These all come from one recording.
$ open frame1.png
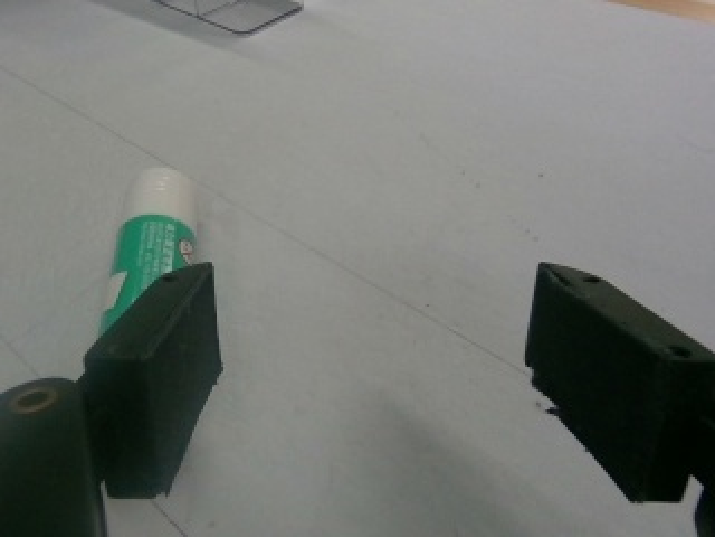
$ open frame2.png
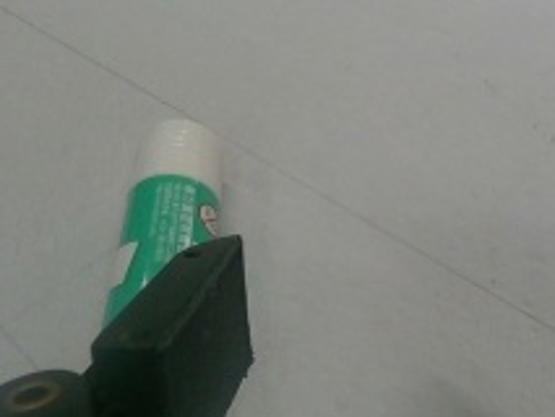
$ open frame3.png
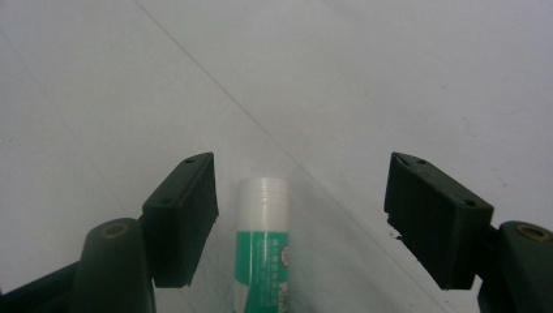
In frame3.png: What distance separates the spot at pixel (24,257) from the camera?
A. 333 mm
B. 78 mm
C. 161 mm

C

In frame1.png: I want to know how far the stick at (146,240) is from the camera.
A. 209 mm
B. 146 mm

B

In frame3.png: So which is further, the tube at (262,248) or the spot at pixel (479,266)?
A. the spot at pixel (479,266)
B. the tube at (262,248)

B

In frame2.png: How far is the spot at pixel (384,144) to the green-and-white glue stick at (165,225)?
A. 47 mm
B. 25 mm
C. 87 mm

C

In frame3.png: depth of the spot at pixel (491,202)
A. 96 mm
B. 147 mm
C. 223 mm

B

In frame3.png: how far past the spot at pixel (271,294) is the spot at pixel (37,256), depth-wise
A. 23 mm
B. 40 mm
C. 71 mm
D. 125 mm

B

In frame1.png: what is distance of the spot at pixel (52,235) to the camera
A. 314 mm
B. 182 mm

B

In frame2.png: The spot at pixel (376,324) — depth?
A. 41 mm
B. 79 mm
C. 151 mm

C

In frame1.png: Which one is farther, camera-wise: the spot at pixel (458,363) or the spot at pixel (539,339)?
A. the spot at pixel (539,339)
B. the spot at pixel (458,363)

B

